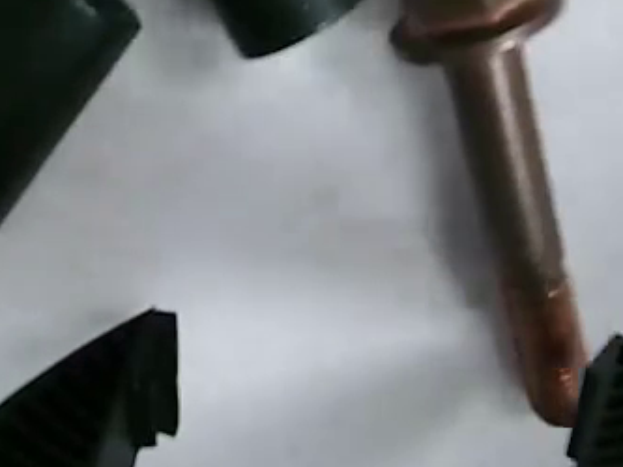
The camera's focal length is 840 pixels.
1. what depth is the spot at pixel (85, 253) at
I need it in inches. Return JSON.
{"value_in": 4.8}
2. Find the depth of the spot at pixel (451, 335). I need it in inches. Return JSON.
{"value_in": 5.3}
3. Let me know the depth of the spot at pixel (246, 363). I need it in inches. Return JSON.
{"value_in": 5.2}
